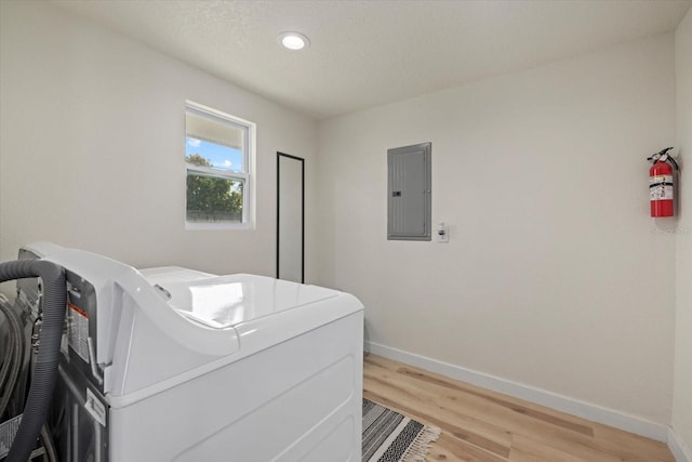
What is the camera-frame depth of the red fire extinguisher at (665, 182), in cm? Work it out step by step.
Opposite edges: (663, 148), (667, 218)
Physical size across the line of sight ≈ 37.8 cm
Size in the image = √((667 − 663)² + (218 − 148)²) = 70 px
Focal length ≈ 300 px
Depth = focal length × physical size ÷ size in the image = 300 × 37.8 ÷ 70 = 162.0 cm
